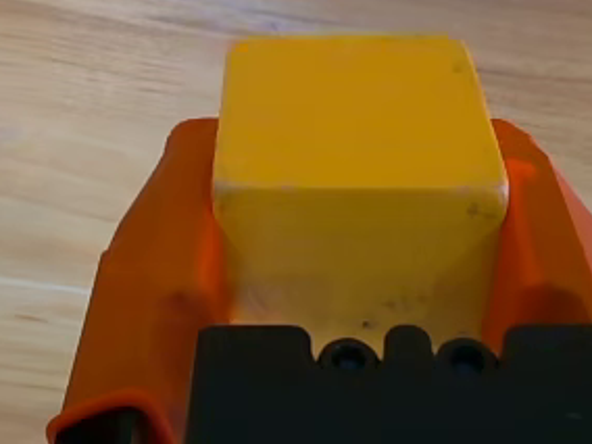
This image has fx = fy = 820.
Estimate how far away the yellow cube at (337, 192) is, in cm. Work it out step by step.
True size ~ 4.3 cm
Edges: (213, 195), (509, 189)
Size in the image = sqrt((509 - 213)**2 + (195 - 189)**2) = 296 px
Depth = focal length * true size / size in the image = 820 * 4.3 / 296 = 11.9 cm
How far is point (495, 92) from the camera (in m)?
0.230
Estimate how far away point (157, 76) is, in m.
0.227
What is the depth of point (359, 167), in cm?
12.1
